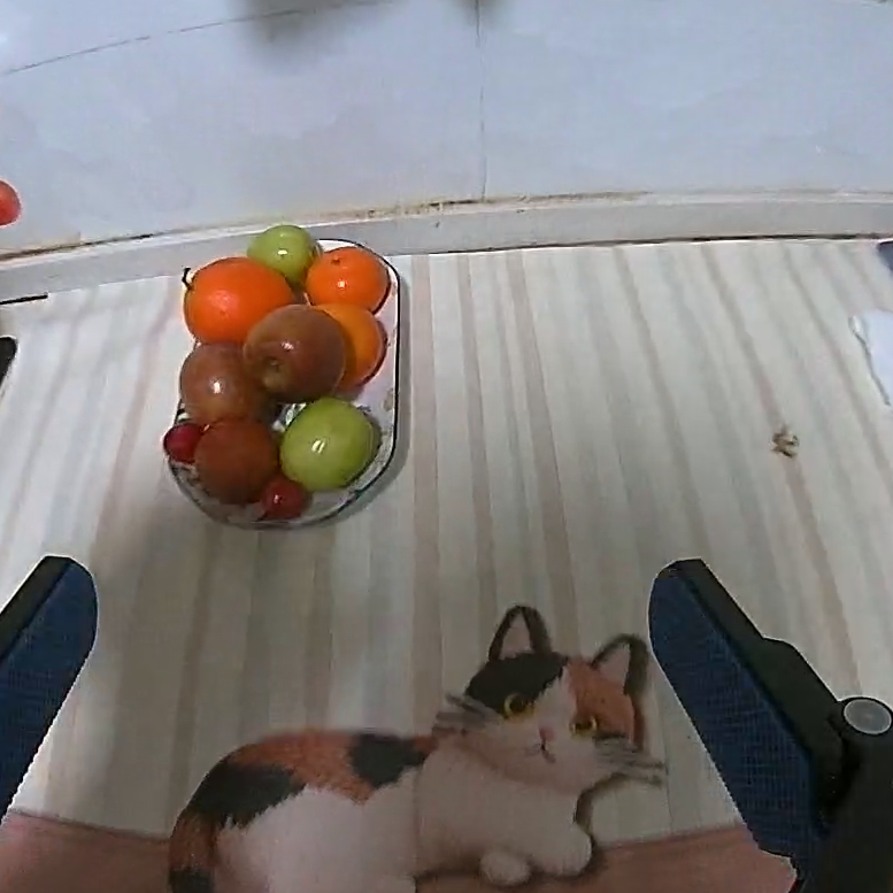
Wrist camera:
Turning the camera which way, right or left, would fail to move the dark red apple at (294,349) toward the centre of the frame?
right
Dragging the dark red apple to the right in the image: toward the centre or away from the centre?
toward the centre
Does the left side of the frame lie nearer to the small red fruit at (179,444) than the right side does?
yes
